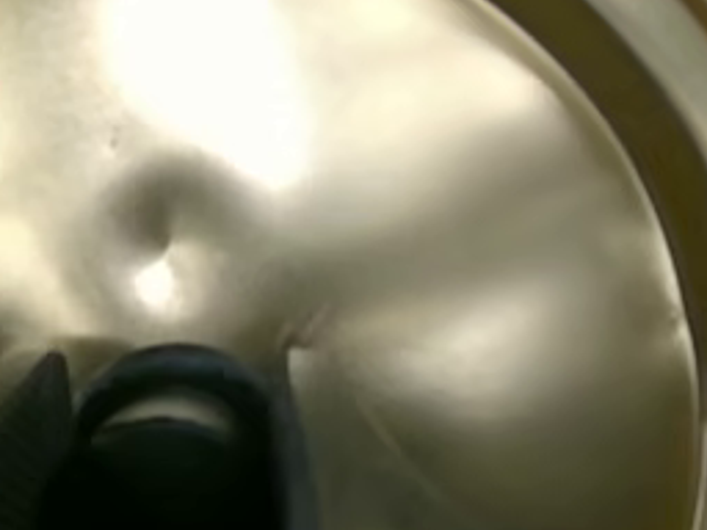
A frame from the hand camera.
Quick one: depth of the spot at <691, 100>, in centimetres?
14.6 centimetres
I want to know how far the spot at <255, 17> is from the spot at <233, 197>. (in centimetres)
2.5 centimetres
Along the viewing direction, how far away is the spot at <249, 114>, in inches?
5.7 inches
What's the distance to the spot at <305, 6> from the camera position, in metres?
0.146 metres
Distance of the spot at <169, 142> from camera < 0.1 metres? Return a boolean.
false
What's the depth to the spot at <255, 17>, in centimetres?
14.6 centimetres
